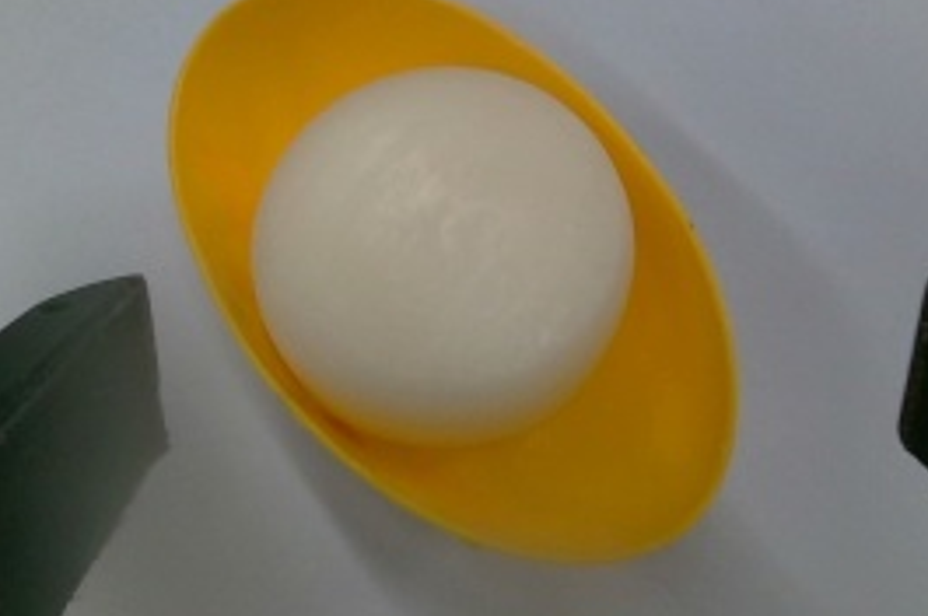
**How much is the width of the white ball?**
0.064 metres

